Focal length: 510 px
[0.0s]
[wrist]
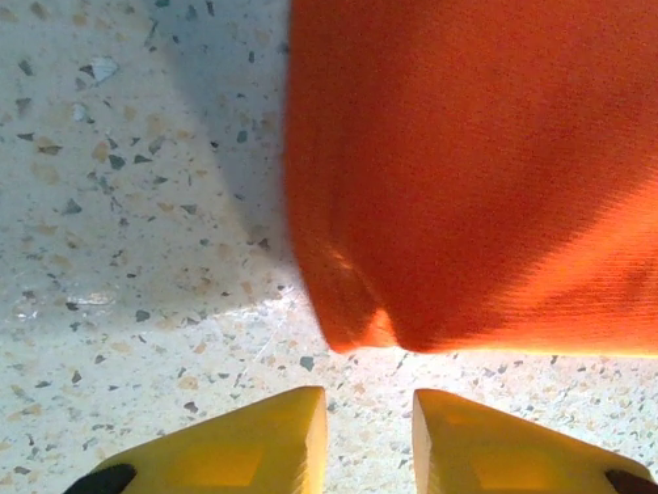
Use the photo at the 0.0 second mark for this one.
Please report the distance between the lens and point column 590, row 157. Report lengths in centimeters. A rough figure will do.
12

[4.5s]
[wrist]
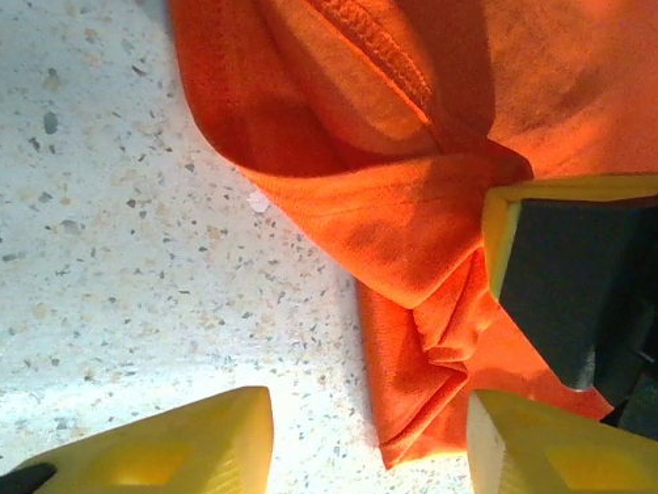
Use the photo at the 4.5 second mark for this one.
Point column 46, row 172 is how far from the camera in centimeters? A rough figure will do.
14

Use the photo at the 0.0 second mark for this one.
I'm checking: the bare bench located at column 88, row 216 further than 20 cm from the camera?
nope

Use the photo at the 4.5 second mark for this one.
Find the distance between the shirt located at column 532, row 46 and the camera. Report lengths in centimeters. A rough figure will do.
21

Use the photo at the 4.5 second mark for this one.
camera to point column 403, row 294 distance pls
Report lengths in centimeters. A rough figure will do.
18

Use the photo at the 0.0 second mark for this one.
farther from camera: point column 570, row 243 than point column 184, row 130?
yep

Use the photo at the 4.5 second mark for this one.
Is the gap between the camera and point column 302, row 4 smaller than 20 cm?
yep

